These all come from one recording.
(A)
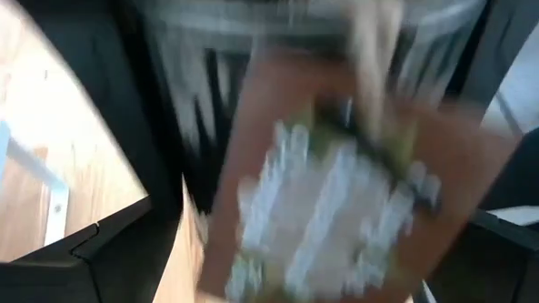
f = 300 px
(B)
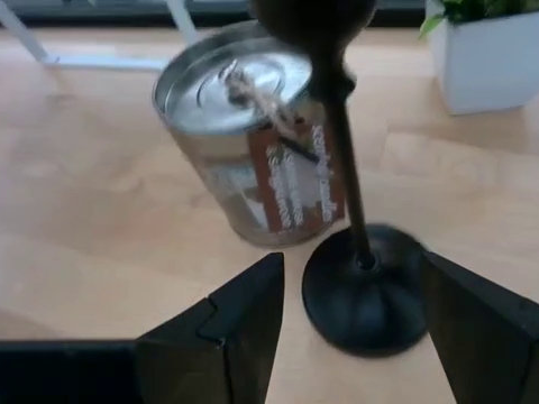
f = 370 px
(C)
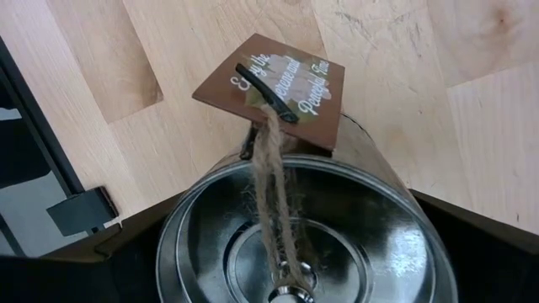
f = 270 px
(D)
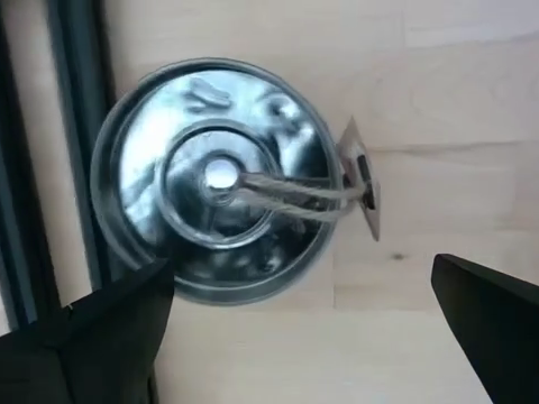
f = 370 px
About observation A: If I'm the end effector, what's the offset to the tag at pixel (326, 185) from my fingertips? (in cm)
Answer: 0.5 right, 2.7 up, 4.3 back
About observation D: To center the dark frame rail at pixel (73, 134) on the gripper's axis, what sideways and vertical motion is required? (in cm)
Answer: 10.8 left, 2.7 up
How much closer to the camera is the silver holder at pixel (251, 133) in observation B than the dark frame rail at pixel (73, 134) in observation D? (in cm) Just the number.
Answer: 4.5
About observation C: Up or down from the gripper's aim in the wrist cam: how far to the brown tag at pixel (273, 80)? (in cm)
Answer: 4.7 up
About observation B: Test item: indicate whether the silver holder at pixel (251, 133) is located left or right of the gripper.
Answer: left
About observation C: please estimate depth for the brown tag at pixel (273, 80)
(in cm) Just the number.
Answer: 8.7
